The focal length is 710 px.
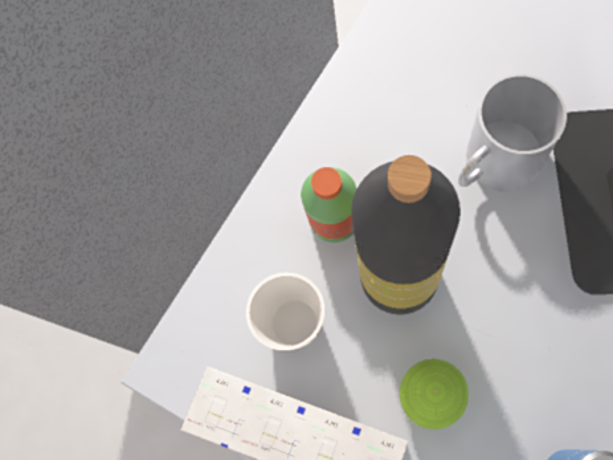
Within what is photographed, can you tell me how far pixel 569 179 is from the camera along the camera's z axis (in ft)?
2.581

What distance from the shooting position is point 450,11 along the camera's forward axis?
876 mm

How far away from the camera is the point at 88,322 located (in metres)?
1.220

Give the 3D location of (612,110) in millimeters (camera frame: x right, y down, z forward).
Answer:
(359, -140, 806)

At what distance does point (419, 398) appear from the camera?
0.685 metres

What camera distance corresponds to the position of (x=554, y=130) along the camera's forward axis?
2.439 ft

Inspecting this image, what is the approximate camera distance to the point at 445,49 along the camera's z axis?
0.861 meters

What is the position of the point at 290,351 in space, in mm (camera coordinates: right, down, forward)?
(-17, 133, 775)

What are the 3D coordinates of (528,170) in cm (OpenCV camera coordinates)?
(23.8, -6.4, 74.3)

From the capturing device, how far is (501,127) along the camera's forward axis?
2.690ft

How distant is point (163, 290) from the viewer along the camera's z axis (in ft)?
4.727

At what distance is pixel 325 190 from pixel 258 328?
0.515 ft

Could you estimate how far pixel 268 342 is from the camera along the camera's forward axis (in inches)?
27.82
